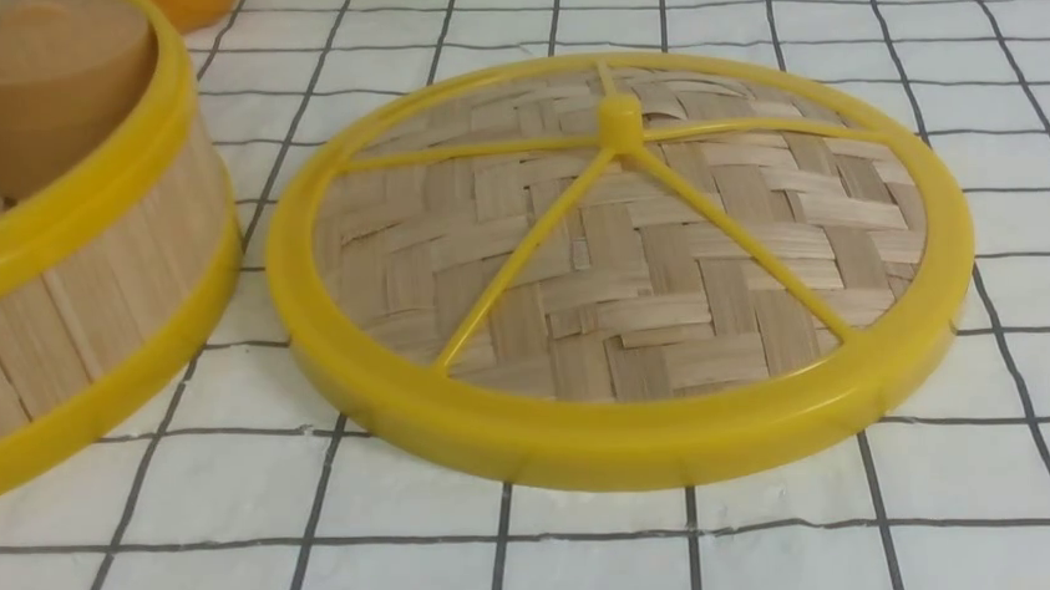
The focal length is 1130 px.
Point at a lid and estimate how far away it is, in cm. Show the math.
Position in the image: (618, 268)
Opposite edges: (268, 271), (972, 271)
Apparent span = 972 - 268 = 704 px
Physical span: about 21.6 cm
Distance = focal length * physical span / apparent span = 1130 * 21.6 / 704 = 34.7 cm
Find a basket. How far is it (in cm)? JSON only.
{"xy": [20, 319], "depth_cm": 29.0}
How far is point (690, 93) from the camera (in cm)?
39.9
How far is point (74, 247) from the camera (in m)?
0.296
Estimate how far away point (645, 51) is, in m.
0.490
